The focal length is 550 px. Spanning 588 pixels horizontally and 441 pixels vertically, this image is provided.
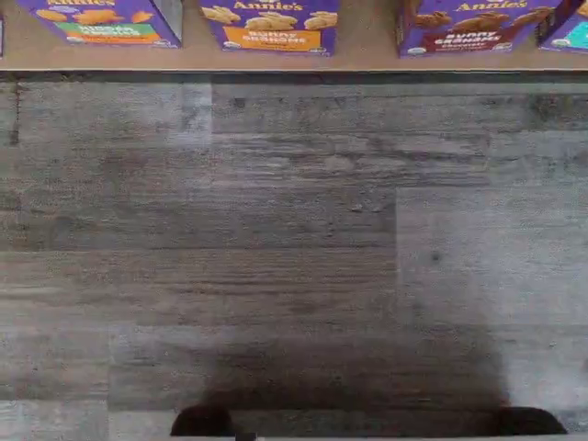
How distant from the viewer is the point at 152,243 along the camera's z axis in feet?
2.45

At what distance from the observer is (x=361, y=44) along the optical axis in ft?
2.23

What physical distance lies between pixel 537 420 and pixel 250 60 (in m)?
0.55

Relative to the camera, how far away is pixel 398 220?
0.74 m

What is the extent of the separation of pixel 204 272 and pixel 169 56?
278 millimetres

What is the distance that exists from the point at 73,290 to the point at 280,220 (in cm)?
29.2

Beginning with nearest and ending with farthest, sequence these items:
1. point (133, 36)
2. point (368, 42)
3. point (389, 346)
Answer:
point (133, 36) < point (368, 42) < point (389, 346)

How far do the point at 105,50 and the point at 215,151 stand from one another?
18.0 centimetres

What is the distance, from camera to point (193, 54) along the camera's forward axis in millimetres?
684

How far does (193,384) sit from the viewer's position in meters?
0.74

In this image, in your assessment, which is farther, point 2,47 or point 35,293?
point 35,293

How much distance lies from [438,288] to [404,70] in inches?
11.22

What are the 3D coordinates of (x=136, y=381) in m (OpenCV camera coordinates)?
(-0.220, 0.201, 0.741)

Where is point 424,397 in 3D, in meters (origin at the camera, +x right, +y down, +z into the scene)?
(0.161, 0.220, 0.734)

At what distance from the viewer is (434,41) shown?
624mm

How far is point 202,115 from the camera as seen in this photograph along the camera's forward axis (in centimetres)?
75.0

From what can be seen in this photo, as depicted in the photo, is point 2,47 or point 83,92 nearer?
point 2,47

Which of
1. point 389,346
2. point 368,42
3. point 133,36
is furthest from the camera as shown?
point 389,346

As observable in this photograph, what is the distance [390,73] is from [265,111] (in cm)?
17.3

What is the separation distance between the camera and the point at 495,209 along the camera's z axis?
0.74m

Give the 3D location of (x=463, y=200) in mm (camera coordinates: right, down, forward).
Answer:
(215, -40, 740)

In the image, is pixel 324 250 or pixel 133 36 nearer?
pixel 133 36

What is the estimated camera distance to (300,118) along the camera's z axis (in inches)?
29.45
